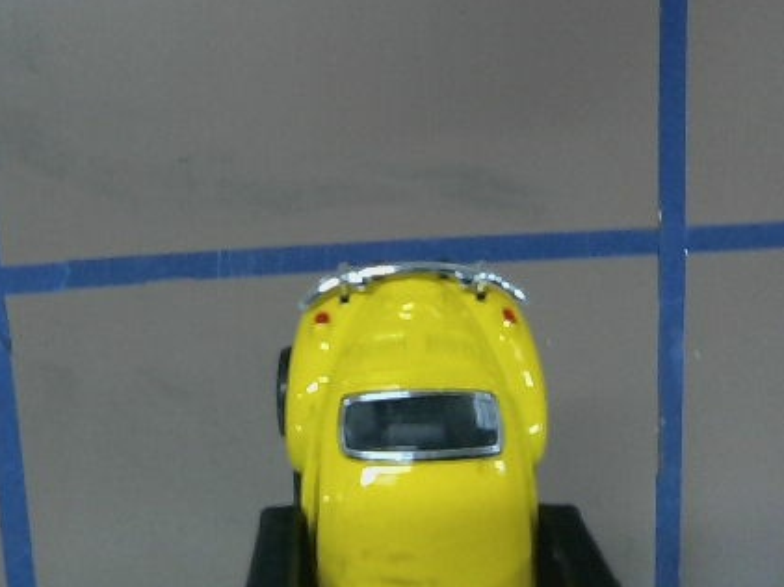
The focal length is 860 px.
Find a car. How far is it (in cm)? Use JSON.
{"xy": [411, 379], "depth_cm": 14.2}
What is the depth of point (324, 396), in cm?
15.0
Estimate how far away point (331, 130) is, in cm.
29.4
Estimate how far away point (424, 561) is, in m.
0.14
